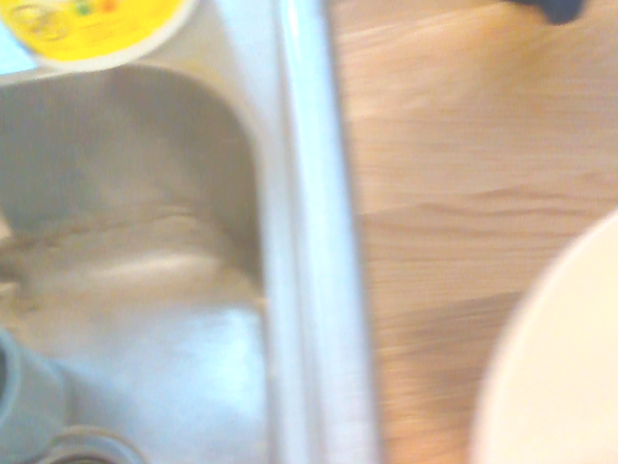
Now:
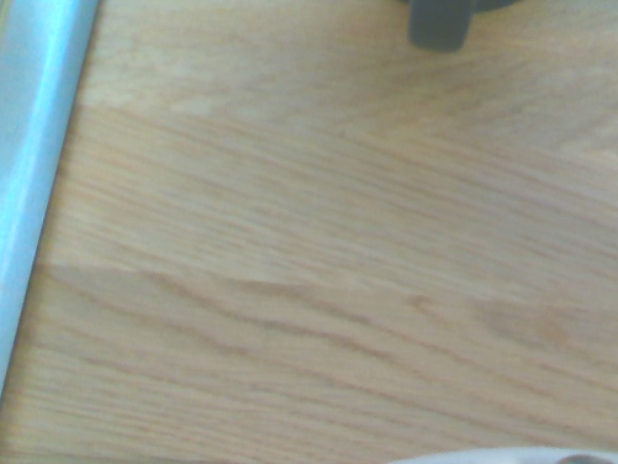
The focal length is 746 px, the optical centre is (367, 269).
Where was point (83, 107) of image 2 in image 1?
[349, 123]
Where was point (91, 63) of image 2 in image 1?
[345, 96]
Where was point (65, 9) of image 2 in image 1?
[323, 68]
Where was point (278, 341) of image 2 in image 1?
[511, 221]
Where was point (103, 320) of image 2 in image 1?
[404, 236]
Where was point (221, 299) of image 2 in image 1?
[468, 207]
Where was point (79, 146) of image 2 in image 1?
[355, 144]
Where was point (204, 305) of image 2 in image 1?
[459, 213]
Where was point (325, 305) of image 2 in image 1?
[532, 194]
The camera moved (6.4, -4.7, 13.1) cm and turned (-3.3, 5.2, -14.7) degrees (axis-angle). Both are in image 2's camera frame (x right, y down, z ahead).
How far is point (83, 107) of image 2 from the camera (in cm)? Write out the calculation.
Match in image 1: (349, 123)
Lens distortion: small
Without the rotation = (349, 123) rotated by (3.3, -5.2, 14.7) degrees = (325, 69)
Shift in x = 325 - 83 = 242 px
Pixels from centre = 325 - 367 = -42 px
Depth = (focal length * move right - pixels from centre * move ahead) / shift = (746 * 6.4 - (-42) * 13.1) / 242 = (4774.4 - (-550.2)) / 242 = 5324.6 / 242 = 22.0 cm
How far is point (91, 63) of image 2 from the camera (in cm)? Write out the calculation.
Match in image 1: (345, 96)
Lens distortion: small
Without the rotation = (345, 96) rotated by (3.3, -5.2, 14.7) degrees = (328, 41)
Shift in x = 328 - 91 = 237 px
Pixels from centre = 328 - 367 = -39 px
Depth = (focal length * move right - pixels from centre * move ahead) / shift = (746 * 6.4 - (-39) * 13.1) / 237 = (4774.4 - (-510.9)) / 237 = 5285.3 / 237 = 22.3 cm
